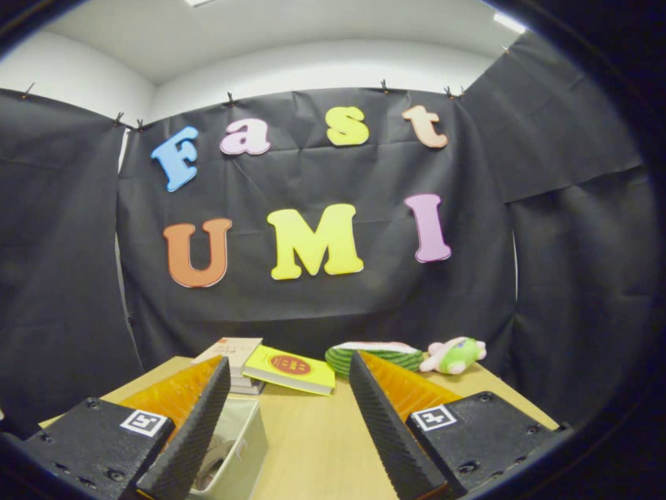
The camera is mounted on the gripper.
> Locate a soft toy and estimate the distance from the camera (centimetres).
(456, 354), 61.8 cm
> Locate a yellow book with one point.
(293, 370)
